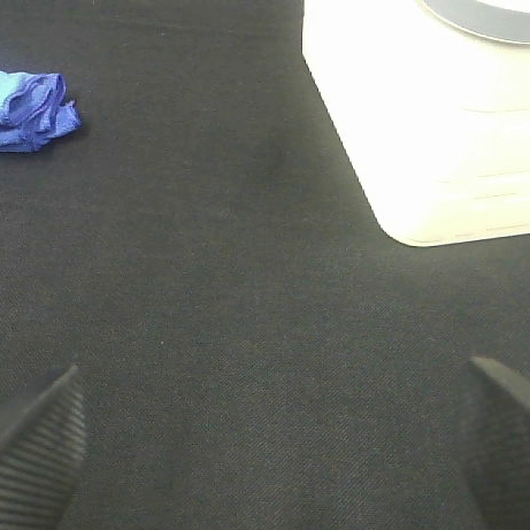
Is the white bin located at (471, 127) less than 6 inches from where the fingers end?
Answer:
no
